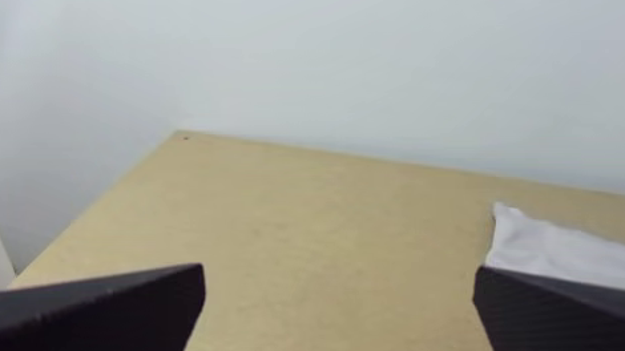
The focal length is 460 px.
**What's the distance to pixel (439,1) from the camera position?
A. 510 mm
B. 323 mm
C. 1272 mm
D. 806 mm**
A

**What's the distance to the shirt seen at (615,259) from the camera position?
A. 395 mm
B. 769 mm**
A

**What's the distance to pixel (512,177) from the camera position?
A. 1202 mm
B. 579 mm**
B

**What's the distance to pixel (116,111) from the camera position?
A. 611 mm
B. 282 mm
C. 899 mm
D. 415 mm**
A

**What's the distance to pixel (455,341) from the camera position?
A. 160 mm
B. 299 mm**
B

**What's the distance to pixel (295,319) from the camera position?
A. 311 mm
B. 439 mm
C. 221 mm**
A

